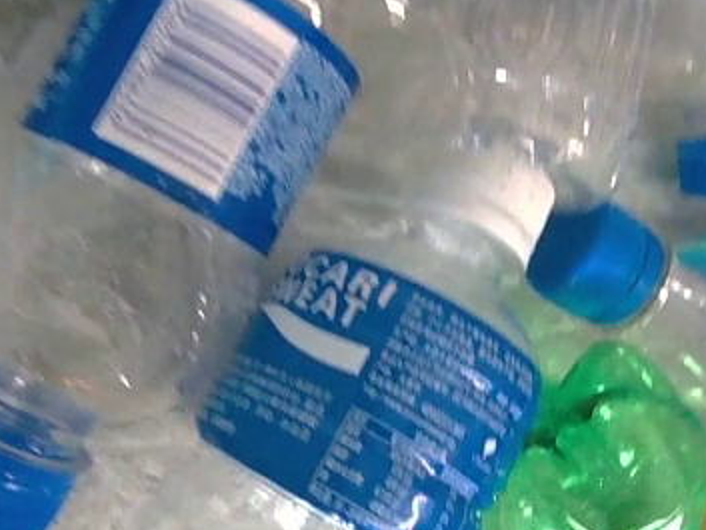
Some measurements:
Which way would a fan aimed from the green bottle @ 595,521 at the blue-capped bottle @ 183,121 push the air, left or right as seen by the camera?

left

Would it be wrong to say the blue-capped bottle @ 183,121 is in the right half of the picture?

yes

